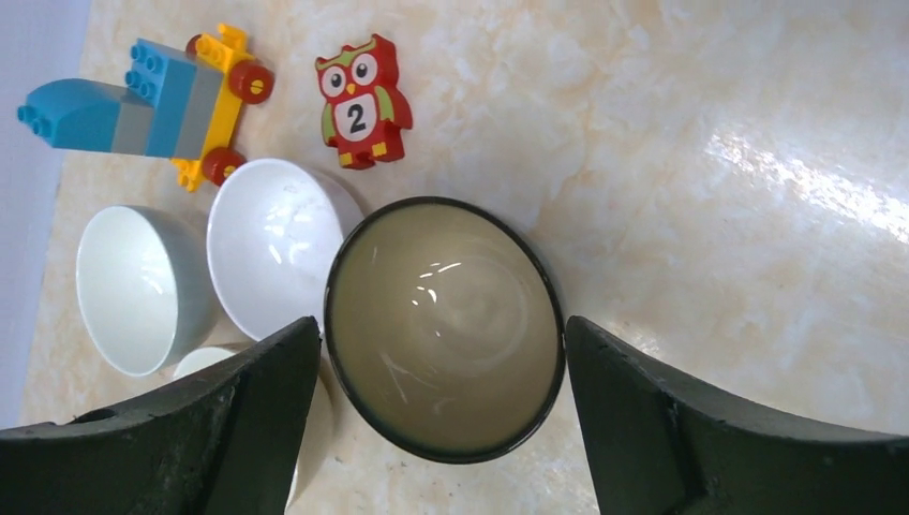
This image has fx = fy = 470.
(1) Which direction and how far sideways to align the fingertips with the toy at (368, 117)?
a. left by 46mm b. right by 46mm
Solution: a.
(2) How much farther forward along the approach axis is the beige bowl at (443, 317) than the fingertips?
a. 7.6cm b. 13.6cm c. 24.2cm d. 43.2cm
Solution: a.
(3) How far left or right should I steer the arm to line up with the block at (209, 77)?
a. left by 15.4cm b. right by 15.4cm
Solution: a.
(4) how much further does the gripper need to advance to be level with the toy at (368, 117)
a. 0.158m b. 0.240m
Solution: a.
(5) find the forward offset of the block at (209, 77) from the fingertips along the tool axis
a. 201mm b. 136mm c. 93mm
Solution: a.
